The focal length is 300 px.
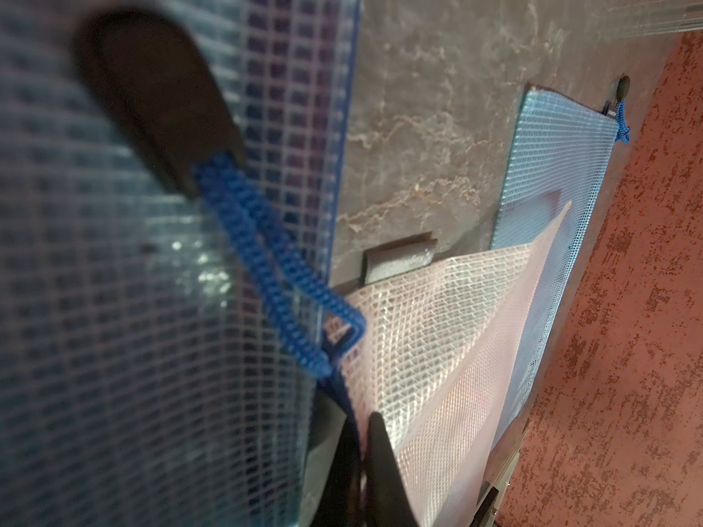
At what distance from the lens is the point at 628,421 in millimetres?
520

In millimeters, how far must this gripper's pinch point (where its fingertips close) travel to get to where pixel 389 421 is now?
18

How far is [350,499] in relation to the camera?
64 millimetres

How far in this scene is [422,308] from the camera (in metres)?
0.11

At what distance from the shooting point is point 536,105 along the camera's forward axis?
12.8 centimetres

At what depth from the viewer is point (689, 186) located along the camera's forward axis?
45.2cm

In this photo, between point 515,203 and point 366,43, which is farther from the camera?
point 515,203

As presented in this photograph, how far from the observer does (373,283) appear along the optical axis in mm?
89

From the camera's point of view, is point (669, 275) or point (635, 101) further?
point (669, 275)

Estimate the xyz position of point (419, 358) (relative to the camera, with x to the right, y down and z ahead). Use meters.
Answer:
(0.027, 0.035, 0.115)

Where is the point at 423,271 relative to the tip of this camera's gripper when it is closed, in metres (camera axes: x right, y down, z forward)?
(0.022, -0.047, 0.012)

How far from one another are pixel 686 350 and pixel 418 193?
668 millimetres

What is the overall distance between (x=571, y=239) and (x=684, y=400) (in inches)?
17.29

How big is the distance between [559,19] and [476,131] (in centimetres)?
7.5

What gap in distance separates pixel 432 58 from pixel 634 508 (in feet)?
2.68

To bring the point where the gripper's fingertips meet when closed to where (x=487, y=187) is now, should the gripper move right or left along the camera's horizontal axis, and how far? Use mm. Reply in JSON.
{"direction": "right", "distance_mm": 55}

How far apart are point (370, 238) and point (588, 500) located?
0.81m

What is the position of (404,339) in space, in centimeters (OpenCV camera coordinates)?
(1.9, 2.6, 10.6)

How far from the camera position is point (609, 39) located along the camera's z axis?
187 mm

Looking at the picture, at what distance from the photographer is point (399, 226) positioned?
90mm

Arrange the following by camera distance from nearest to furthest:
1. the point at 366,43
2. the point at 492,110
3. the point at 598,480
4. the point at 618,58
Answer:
the point at 366,43, the point at 492,110, the point at 618,58, the point at 598,480

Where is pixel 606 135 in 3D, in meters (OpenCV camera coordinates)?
(0.225, -0.106, 0.250)

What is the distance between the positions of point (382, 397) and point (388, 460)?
1.07 inches

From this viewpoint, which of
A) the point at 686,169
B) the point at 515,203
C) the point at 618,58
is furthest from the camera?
the point at 686,169

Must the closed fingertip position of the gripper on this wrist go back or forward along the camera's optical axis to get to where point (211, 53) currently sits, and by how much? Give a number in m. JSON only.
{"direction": "back", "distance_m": 0.053}

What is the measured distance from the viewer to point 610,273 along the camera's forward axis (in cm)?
52.5

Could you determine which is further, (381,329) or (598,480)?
(598,480)
